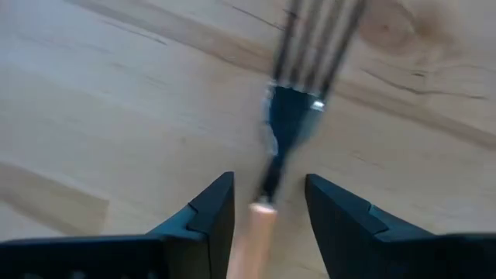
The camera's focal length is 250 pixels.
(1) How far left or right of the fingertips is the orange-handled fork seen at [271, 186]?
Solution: 0.2 cm to the left
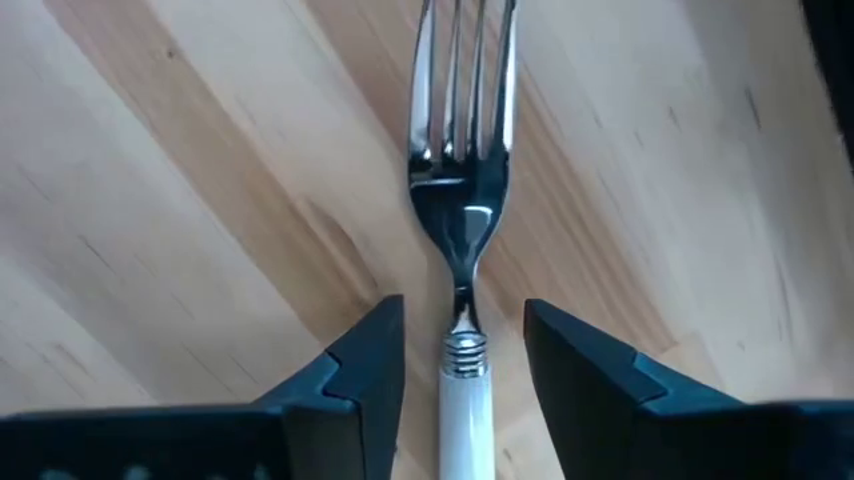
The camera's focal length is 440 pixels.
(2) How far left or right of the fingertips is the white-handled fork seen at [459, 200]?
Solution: 0.5 cm to the left
